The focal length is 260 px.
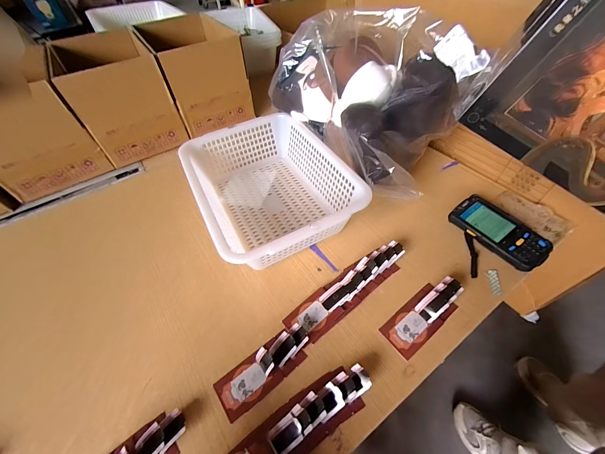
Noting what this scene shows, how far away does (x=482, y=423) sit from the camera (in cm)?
85.6

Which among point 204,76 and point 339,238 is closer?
point 339,238

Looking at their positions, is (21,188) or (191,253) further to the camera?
(21,188)

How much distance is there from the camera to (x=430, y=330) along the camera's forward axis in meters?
0.39

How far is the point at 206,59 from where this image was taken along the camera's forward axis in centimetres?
65.0

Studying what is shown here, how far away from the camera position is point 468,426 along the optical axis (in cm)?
87.1

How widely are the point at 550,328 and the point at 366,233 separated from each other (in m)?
1.01

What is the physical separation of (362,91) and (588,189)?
343 millimetres

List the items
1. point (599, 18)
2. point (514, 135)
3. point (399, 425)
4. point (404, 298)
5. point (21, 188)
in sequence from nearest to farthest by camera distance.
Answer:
point (599, 18)
point (514, 135)
point (404, 298)
point (21, 188)
point (399, 425)

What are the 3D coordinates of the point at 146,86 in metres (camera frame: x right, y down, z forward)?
(-0.429, -0.389, 0.723)

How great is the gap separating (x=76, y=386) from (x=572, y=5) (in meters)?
0.67

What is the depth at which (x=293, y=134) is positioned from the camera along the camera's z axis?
0.60 meters

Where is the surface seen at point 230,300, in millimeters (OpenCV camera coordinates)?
(-120, 122, 438)

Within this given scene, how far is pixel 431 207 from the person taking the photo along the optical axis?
21.23 inches

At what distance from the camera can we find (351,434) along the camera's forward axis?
0.32 meters

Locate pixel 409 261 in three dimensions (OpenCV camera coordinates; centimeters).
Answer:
(19.2, 6.1, 46.7)

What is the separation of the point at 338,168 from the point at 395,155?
0.347ft

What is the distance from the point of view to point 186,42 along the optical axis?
0.85 meters

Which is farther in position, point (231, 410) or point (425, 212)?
point (425, 212)

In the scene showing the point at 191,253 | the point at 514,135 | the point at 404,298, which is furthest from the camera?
the point at 191,253

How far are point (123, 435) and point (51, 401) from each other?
0.13 metres

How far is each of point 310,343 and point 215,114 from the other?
0.65 metres

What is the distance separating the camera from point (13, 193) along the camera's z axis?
22.67 inches
